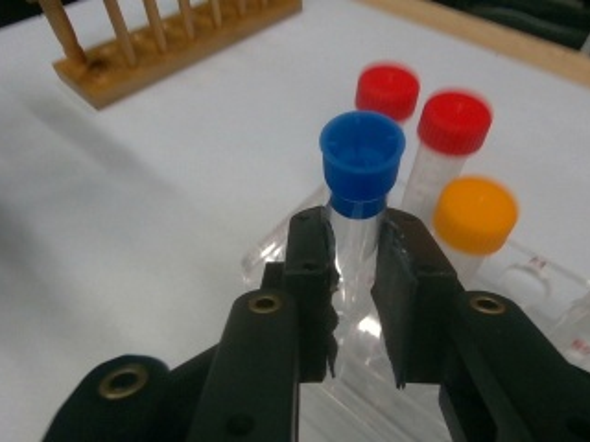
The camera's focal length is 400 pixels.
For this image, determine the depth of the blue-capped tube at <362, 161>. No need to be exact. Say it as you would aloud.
sixty-seven millimetres

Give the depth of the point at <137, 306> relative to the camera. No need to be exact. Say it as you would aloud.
two hundred twenty-two millimetres

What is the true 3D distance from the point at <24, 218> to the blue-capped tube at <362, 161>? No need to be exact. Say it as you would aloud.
two hundred sixty-eight millimetres

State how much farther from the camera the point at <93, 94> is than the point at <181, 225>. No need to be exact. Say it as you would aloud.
sixty-six millimetres

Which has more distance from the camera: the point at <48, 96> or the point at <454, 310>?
the point at <48, 96>

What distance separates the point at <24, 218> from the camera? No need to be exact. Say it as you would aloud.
two hundred sixty-two millimetres

